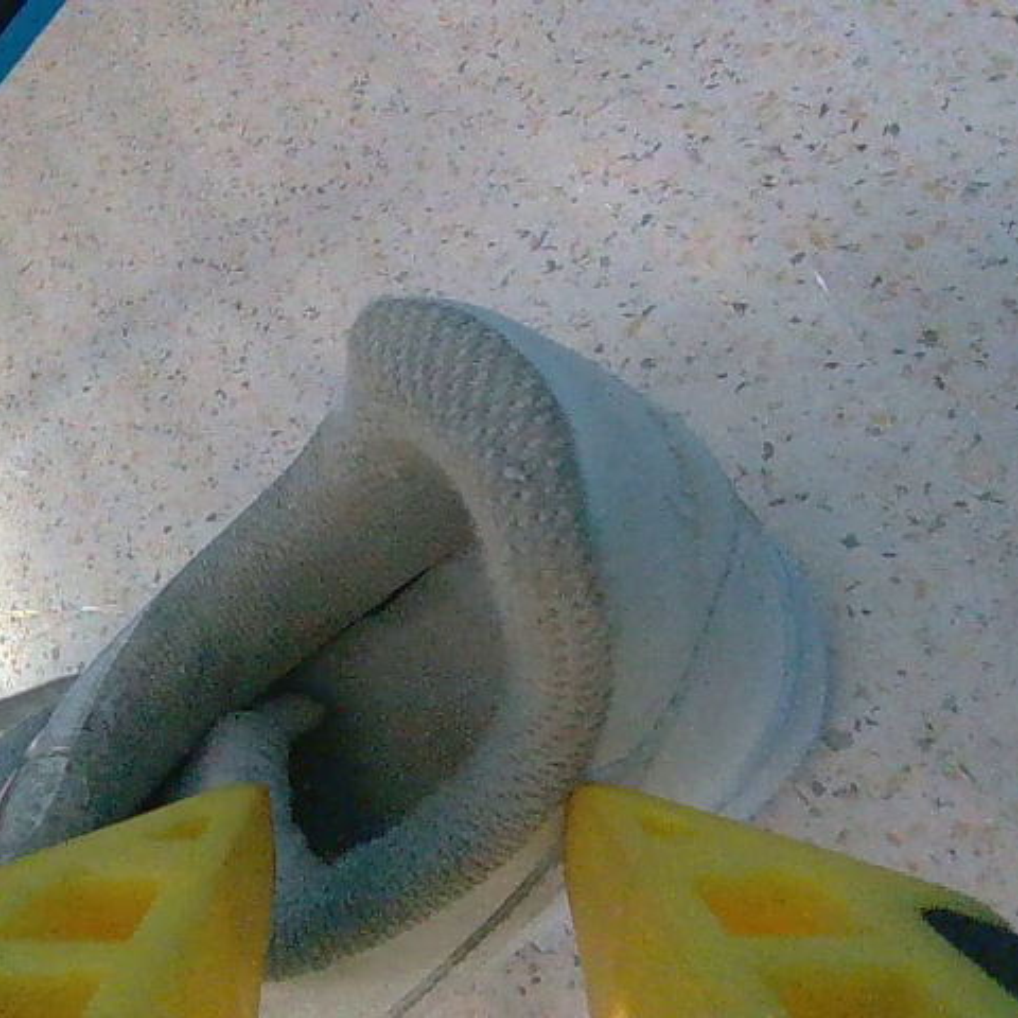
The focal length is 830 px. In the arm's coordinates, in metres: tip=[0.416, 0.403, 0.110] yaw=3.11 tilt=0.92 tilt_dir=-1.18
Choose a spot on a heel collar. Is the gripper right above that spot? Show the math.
Heel collar: pixel (512, 533)
Where the gripper would land: (422, 825)
Error right in the image ≈ 0.020 m
Error up in the image ≈ 0.026 m
Image right, in the arm's axes = (cos(yaw), sin(yaw)) = (cos(3.11), sin(3.11)) = (-1.000, 0.032)
Image up, in the arm's axes = (-sin(yaw), cos(yaw)) = (-0.032, -1.000)
Move = error right × image right + error up × image up = 0.020 × (-1.000, 0.032) + 0.026 × (-0.032, -1.000) = (-0.021, -0.025) m
Target = tip + move = (0.416, 0.403) + (-0.021, -0.025) = (0.395, 0.378) m
Length of the move = √((-0.021)² + (-0.025)²) = 0.033 m
Lined up (within 0.02 m)? 0.033 ≥ 0.02, so no
